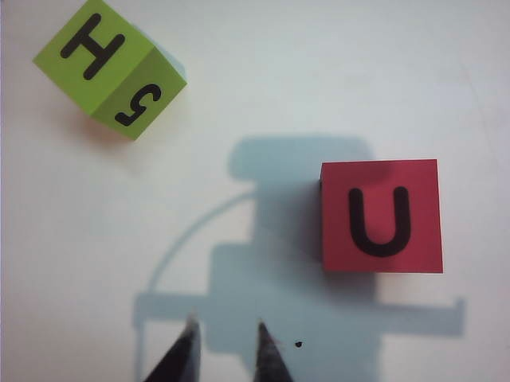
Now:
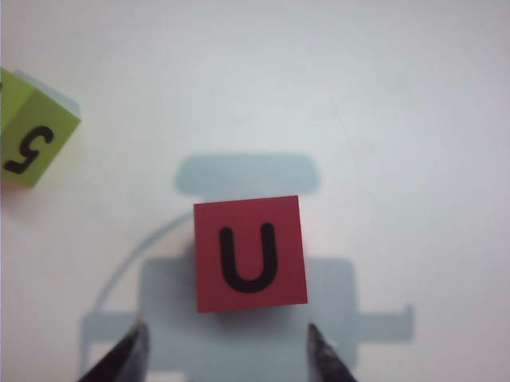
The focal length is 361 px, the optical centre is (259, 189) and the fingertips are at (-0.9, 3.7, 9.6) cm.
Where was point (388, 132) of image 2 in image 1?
out of view
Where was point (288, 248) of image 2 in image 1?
[424, 214]
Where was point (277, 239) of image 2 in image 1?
[412, 204]
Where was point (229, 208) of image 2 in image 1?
[361, 168]
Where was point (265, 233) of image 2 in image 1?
[398, 197]
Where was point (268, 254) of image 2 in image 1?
[400, 219]
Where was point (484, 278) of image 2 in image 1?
out of view
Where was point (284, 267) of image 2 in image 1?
[419, 233]
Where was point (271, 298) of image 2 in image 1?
[403, 264]
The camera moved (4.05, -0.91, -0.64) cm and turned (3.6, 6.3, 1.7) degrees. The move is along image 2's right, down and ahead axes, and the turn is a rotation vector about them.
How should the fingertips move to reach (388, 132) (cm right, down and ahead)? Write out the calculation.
In image 1: out of view, so can't triangulate
Estimated depth ≈ 23.4 cm
Right of the camera = (x - centre x) * depth / focal length = (388 - 259) * 23.4 / 361 = 8.4 cm
Down from the camera = (y - centre y) * depth / focal length = (132 - 189) * 23.4 / 361 = -3.7 cm
Offset = (right, down, depth) - fingertips = (8.4, -3.7, 23.4) - (-0.9, 3.7, 9.6) = (9.3, -7.4, 13.8) cm
Is that point where the fingertips would close? no
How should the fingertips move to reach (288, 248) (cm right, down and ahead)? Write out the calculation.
In image 1: (424, 214)
Lens distortion: small
Corrected for the turn = (424, 214) rotated by (-3.6, -6.3, -1.7) degrees = (380, 231)
Shift in x = 380 - 288 = 92 px
Pixels from centre = 380 - 259 = 121 px
Depth = (focal length * move right - pixels from centre * move ahead) / shift = (361 * 4.05 - 121 * (-0.64)) / 92 = (1462.05 - (-77.44)) / 92 = 1539.49 / 92 = 16.7 cm
Right of the camera = (x - centre x) * depth / focal length = (288 - 259) * 16.7 / 361 = 1.3 cm
Down from the camera = (y - centre y) * depth / focal length = (248 - 189) * 16.7 / 361 = 2.7 cm
Offset = (right, down, depth) - fingertips = (1.3, 2.7, 16.7) - (-0.9, 3.7, 9.6) = (2.2, -1.0, 7.1) cm
Is that point where the fingertips would close? no
